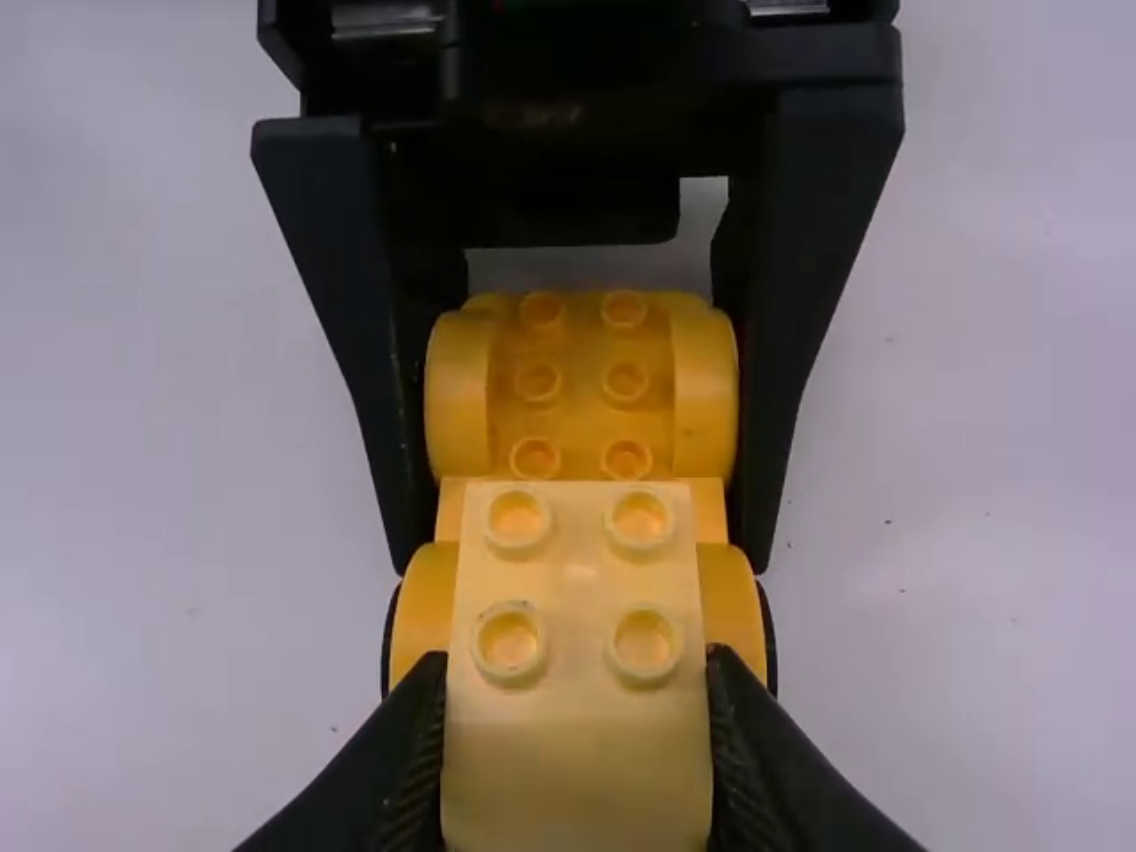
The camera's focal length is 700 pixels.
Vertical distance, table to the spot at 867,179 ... 7 centimeters
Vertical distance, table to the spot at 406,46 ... 7 centimeters
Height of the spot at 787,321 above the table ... 5 centimeters
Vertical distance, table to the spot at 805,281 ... 6 centimeters
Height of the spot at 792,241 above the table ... 6 centimeters
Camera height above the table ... 14 centimeters
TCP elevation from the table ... 4 centimeters
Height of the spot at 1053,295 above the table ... 0 centimeters
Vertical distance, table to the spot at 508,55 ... 8 centimeters
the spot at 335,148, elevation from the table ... 7 centimeters
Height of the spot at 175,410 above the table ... 0 centimeters
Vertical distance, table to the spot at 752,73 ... 8 centimeters
